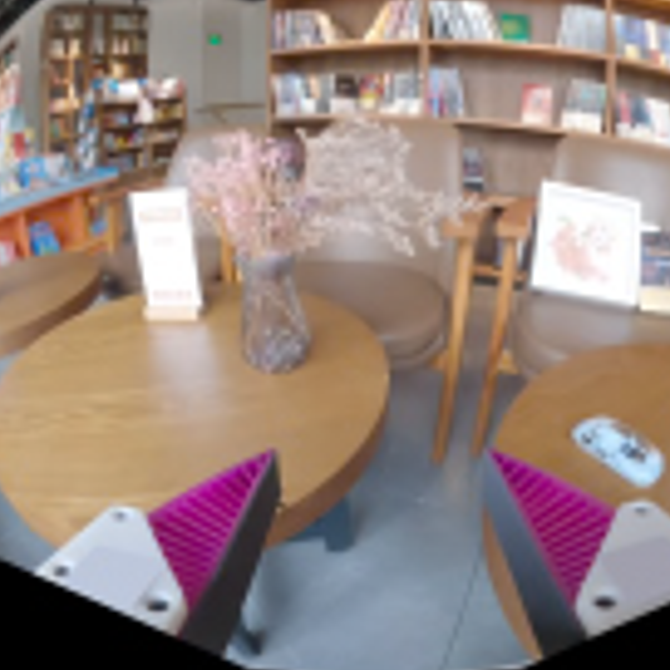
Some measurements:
The spot at pixel (440, 539) and the point located at (623, 450): which one is nearer to the camera?
the point located at (623, 450)
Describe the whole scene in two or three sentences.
The view is of a seating area that looks like a bookshop or library café, with round wooden tables, brown padded chairs and a grey floor. A glass vase of dried flowers and a small white sign stand on the left table, while a pale oval item with dark markings lies on the right one. Shelves full of books line the background, and a white-framed picture rests on a chair at the right.
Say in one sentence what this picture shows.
A two-jawed gripper with magenta ridged pads is in front of two round wooden tables in a room lined with bookshelves, with a vase of dried flowers on one table.
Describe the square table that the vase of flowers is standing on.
The table under the vase is round, not square, and has a brown wooden top.
